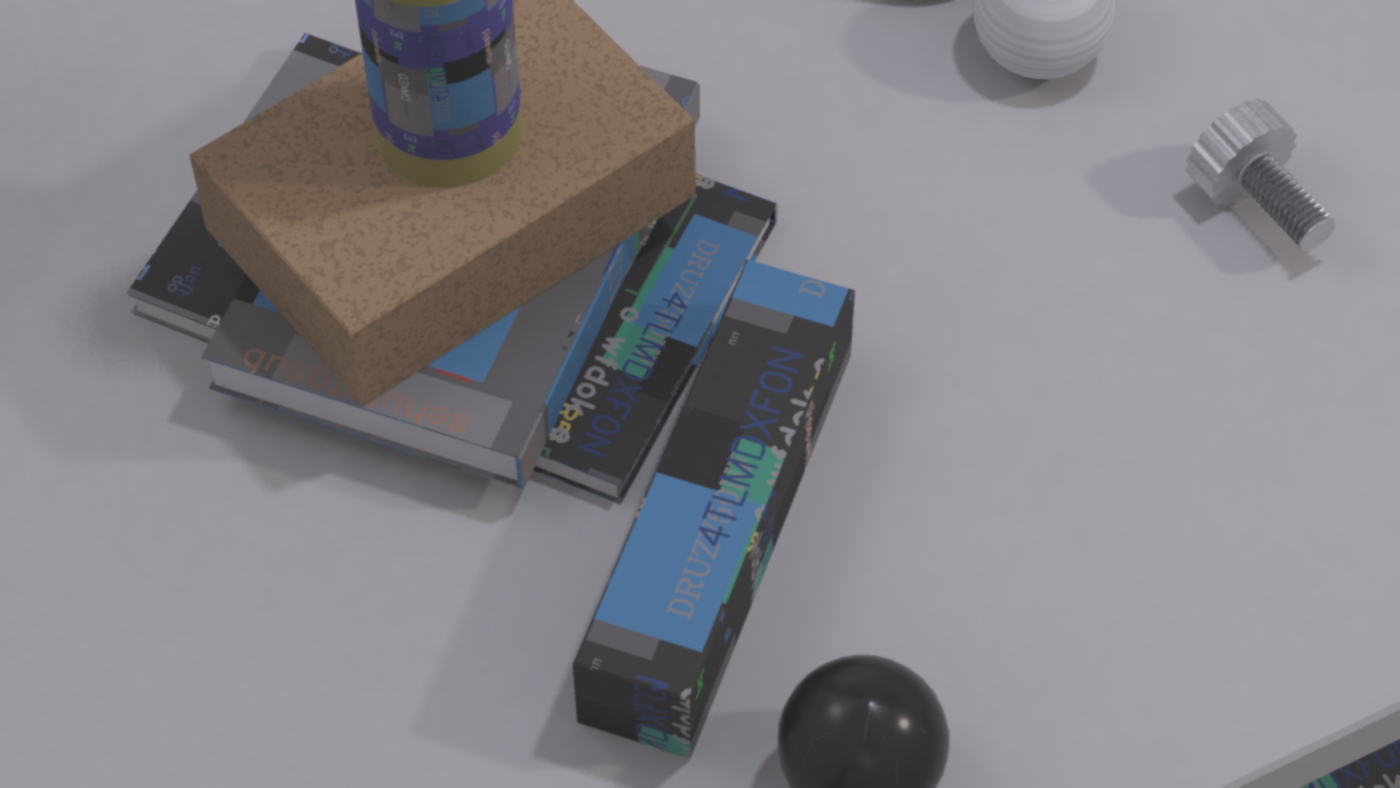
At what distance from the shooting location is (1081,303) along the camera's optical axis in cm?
109.4

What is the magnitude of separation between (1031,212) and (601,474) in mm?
195

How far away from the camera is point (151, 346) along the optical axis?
1.085m

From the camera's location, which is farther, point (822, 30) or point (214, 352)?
point (822, 30)

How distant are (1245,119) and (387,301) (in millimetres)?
316

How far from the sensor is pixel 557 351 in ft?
3.425

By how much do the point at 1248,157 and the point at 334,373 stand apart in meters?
0.333

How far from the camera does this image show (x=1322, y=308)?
3.584 ft

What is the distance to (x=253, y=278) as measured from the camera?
1.057m

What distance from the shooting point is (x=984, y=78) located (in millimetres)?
1151

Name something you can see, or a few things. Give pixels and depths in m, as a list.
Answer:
- ball [863,727]: 0.942 m
- box [437,249]: 1.014 m

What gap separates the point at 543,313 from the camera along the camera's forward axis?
3.454 feet

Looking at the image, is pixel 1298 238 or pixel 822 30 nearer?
pixel 1298 238

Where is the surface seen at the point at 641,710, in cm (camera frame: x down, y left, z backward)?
(10.1, 1.9, -97.8)

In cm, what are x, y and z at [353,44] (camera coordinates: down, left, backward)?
(-13.2, 13.1, -116.1)

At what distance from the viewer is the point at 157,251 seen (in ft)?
3.584

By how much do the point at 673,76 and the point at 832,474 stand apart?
16.2 centimetres

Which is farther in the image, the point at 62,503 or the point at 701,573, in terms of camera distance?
the point at 62,503
